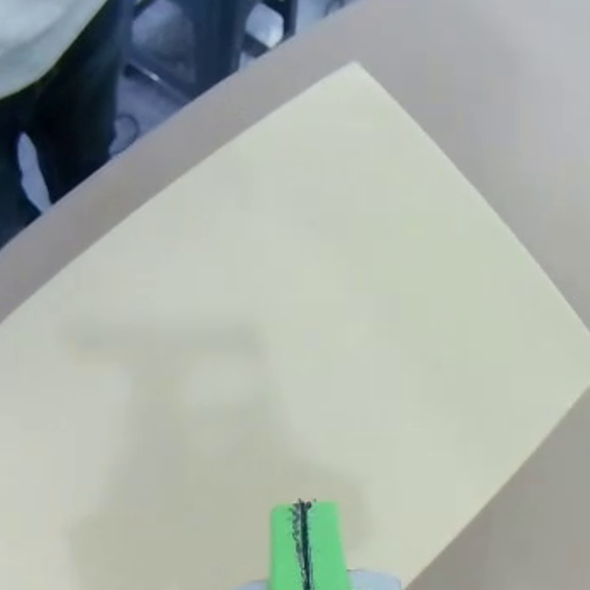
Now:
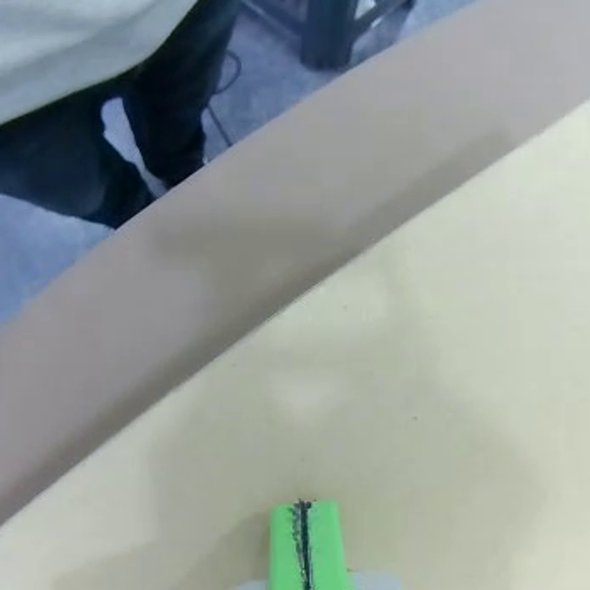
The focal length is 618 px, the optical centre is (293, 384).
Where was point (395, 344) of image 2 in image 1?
[205, 218]
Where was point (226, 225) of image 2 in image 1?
[119, 204]
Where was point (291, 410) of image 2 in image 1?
[148, 258]
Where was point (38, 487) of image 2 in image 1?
out of view
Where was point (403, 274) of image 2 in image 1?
[208, 182]
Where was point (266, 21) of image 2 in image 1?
[160, 86]
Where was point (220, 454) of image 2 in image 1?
[108, 286]
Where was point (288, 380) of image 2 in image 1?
[145, 241]
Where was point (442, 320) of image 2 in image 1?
[232, 204]
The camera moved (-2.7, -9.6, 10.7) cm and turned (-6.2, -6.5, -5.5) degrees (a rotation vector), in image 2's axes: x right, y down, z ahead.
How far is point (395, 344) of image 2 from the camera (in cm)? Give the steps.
Same point in image 1: (205, 218)
Lens distortion: small
Without the rotation = (205, 218) rotated by (6.2, 6.5, 5.5) degrees = (294, 141)
Shift in y = 141 - 344 = -203 px
Pixels from centre = 141 - 384 = -243 px
Depth = (focal length × move down - pixels from centre × move ahead) / shift = (618 × (-9.6) - (-243) × 10.7) / (-203) = (-5932.8 - (-2600.1)) / (-203) = -3332.7 / (-203) = 16.4 cm
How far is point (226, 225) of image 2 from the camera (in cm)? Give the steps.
Same point in image 1: (119, 204)
Lens distortion: too large to triangulate
Depth ≈ 27.2 cm
